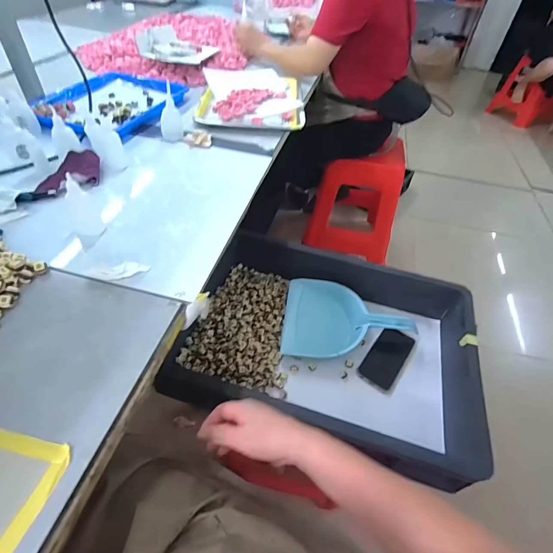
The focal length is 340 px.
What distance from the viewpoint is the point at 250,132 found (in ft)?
2.54

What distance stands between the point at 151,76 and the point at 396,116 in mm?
815

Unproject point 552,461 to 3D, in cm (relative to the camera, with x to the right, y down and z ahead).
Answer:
(86.2, 57.7, 105.8)

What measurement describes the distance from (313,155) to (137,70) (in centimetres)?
64.7

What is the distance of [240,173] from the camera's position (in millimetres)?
644

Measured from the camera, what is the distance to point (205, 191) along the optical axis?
597 mm

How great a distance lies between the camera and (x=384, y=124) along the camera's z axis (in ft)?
4.01

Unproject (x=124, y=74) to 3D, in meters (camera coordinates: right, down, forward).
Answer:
(-0.417, -0.555, 0.931)

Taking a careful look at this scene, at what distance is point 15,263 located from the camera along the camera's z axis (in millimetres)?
434

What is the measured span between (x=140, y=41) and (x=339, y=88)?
611 millimetres

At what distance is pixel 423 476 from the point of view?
1.860 feet

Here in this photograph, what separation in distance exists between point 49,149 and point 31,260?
252 millimetres

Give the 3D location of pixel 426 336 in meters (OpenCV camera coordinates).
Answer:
(0.354, 0.141, 0.799)

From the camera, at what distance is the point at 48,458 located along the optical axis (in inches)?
11.98

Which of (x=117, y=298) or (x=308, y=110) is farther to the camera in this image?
(x=308, y=110)

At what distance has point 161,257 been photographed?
48.9 cm

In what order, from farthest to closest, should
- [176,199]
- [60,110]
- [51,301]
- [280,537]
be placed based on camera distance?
[60,110] → [176,199] → [51,301] → [280,537]

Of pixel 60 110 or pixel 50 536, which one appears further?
pixel 60 110

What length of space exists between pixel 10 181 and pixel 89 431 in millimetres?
480

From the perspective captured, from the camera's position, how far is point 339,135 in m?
1.25

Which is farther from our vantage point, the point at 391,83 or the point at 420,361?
the point at 391,83

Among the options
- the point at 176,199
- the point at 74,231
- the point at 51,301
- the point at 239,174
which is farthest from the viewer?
the point at 239,174

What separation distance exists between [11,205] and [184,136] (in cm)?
34.4
